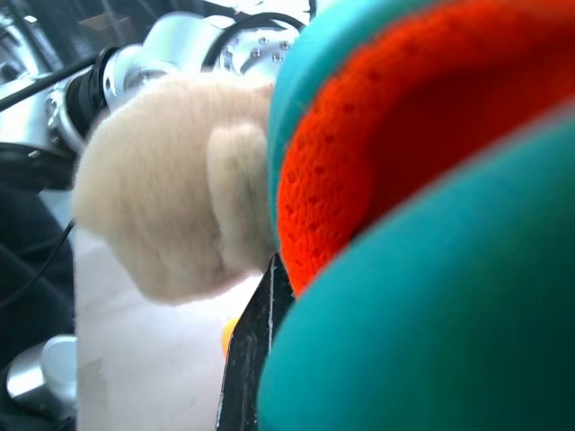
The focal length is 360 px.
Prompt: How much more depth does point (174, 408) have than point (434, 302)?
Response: Approx. 19.6 cm.

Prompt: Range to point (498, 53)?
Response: Approx. 6.3 cm.

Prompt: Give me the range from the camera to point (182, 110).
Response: Approx. 8.7 cm.

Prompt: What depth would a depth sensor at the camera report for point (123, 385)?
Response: Approx. 26.4 cm.

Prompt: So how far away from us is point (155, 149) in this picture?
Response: Approx. 8.5 cm.

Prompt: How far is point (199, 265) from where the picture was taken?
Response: Approx. 9.4 cm.

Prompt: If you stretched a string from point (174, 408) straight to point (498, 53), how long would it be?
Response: Approx. 27.3 cm.

